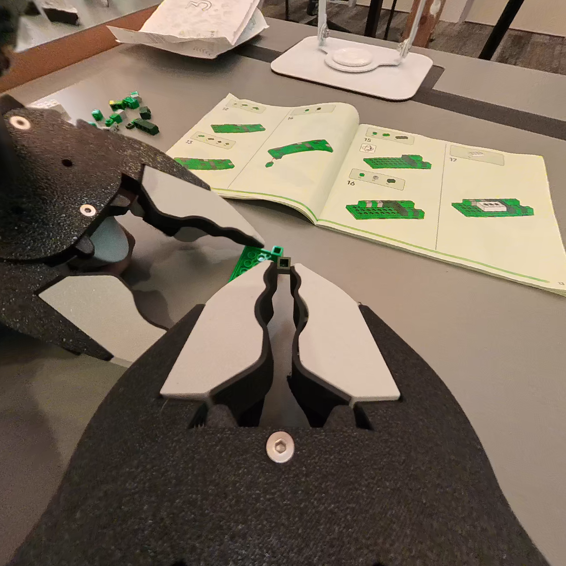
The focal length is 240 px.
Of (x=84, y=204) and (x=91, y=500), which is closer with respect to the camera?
(x=91, y=500)

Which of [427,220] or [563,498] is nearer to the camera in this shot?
[563,498]

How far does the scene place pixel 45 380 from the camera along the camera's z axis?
154mm

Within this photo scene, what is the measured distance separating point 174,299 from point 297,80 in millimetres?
382

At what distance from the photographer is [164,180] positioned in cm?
14.2

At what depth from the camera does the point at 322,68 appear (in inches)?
14.58

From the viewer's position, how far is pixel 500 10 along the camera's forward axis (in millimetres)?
2272

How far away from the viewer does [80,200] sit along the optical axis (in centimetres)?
11.3

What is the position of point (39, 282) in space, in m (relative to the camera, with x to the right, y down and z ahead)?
(-0.105, 0.000, 0.102)

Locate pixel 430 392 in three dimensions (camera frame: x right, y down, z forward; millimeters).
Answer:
(40, 29, 64)

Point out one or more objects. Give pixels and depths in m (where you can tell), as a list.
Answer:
- open instruction booklet (367, 171): 0.250 m
- plate (249, 261)
- white paper bag (196, 26): 0.350 m
- small dark green brick (284, 263)

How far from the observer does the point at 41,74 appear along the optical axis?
368 mm

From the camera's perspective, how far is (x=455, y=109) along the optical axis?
0.31 meters

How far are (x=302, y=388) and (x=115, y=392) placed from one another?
0.05 m

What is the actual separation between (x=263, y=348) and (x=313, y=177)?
0.20 metres

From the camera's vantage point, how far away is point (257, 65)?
38.7cm

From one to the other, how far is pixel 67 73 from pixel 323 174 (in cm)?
46.4
